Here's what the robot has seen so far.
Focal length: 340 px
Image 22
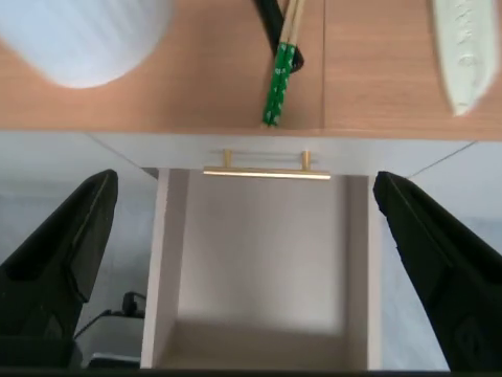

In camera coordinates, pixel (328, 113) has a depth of 11.5 inches.
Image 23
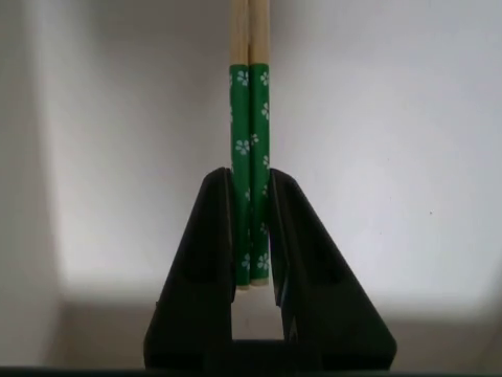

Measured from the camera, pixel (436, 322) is 10.8 inches away.
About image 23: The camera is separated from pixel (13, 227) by 6.1 inches.
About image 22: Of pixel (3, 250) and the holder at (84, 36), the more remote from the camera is pixel (3, 250).
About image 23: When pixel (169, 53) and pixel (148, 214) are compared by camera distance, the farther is pixel (148, 214).
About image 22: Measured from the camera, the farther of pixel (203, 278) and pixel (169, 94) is pixel (203, 278).
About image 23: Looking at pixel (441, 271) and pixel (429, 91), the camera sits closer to pixel (429, 91).
